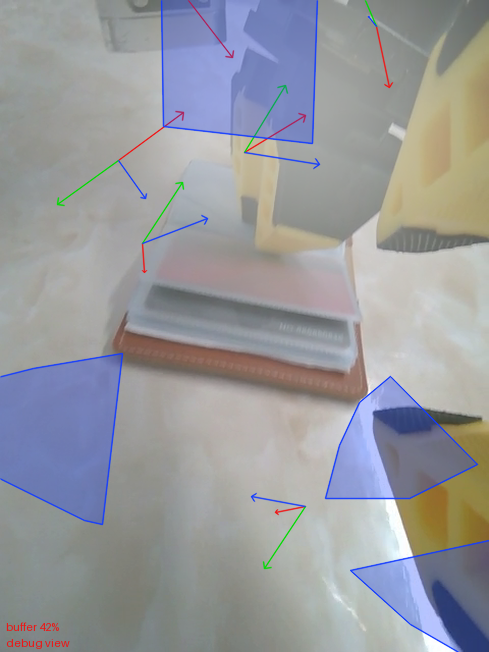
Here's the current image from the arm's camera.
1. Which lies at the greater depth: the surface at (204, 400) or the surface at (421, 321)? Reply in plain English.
The surface at (421, 321), by depth.
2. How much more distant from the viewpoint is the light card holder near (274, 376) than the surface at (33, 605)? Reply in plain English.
Depth difference is 2.0 in.
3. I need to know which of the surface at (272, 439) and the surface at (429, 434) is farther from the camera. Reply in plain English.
My answer is the surface at (272, 439).
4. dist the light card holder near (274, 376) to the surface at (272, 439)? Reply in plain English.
They're about 1.0 in apart.
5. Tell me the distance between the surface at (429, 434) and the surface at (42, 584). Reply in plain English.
Somewhere around 4.3 in.
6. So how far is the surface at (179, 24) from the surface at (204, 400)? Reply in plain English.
4.9 in or so.
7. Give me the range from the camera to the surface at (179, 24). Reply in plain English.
The camera is 4.8 in from the surface at (179, 24).
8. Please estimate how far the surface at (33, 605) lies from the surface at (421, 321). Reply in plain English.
Best guess: 7.5 in.
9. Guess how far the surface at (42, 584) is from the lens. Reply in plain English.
Around 4.3 in.
